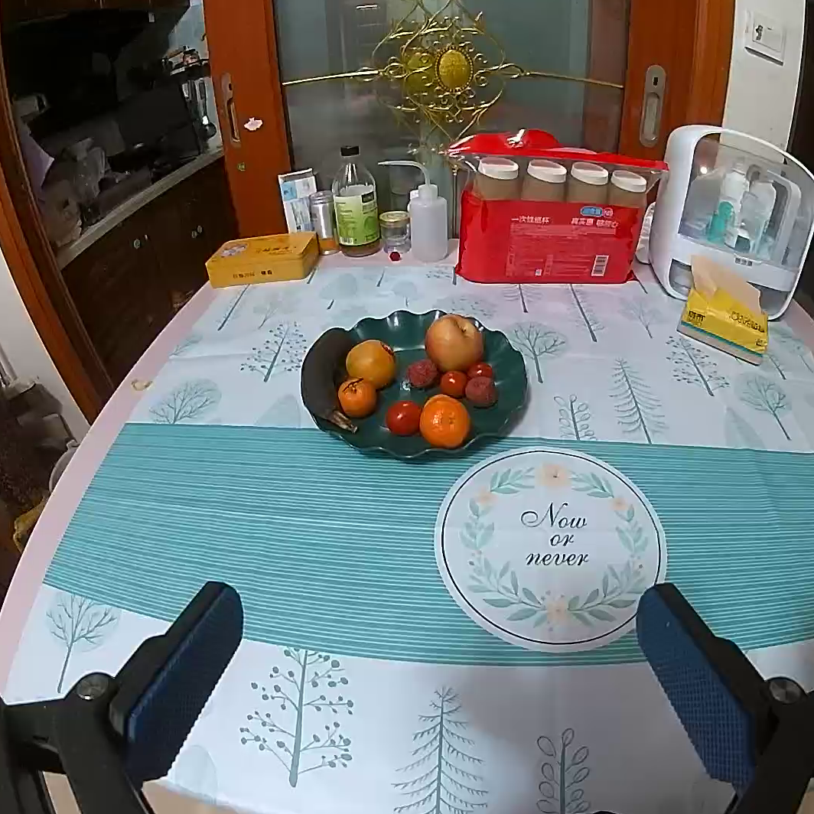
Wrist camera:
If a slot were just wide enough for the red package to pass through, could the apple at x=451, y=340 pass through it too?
yes
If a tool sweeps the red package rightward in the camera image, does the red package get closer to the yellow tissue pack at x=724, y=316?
yes
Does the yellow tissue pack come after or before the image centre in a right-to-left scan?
before
